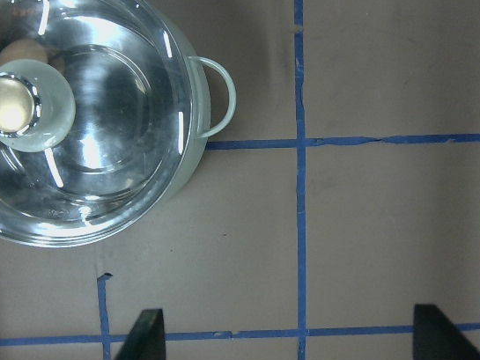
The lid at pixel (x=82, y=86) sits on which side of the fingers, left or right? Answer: It's left for the lid at pixel (x=82, y=86).
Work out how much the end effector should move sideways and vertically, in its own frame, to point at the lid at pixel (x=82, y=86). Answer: Move 19.0 centimetres to the left and 11.7 centimetres up.
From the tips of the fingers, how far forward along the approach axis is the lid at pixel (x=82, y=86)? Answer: Still 26.7 centimetres.
